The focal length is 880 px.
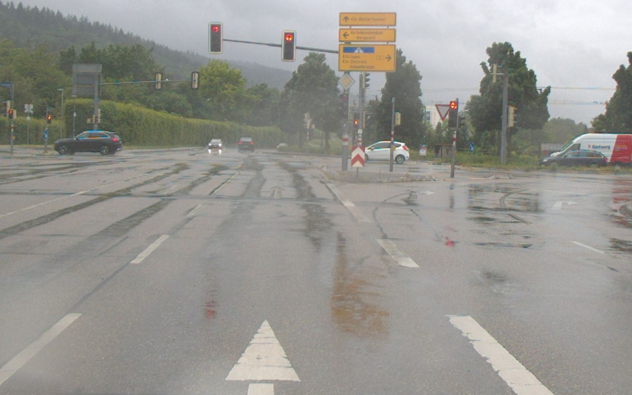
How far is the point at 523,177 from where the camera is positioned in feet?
137

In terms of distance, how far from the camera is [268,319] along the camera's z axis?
7.54 m

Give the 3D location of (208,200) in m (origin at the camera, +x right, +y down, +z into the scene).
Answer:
(-2.52, 0.06, 20.69)

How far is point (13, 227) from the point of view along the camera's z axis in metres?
14.2

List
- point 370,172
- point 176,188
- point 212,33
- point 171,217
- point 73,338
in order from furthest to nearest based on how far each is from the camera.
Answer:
point 212,33 > point 370,172 > point 176,188 > point 171,217 > point 73,338

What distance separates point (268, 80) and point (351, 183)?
1142cm

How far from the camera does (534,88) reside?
236ft

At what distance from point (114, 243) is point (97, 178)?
55.8ft

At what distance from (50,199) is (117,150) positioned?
4240 centimetres

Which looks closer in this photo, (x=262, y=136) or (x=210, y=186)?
(x=210, y=186)

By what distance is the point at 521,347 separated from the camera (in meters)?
6.86

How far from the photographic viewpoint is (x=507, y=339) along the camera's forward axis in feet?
23.3

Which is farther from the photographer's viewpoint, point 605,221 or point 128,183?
point 128,183

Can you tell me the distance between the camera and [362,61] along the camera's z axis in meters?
39.8

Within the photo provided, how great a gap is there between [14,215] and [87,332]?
32.2 feet

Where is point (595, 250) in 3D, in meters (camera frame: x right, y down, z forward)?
(4.24, 0.77, 13.43)

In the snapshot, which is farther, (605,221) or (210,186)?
(210,186)

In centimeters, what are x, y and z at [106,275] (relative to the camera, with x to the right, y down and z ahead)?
(-225, 80, 954)

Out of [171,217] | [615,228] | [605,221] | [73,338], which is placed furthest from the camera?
[605,221]

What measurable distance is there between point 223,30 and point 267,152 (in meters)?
5.64

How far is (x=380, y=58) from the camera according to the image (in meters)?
39.7

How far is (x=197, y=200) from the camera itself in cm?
2063

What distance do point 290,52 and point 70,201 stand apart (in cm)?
2195
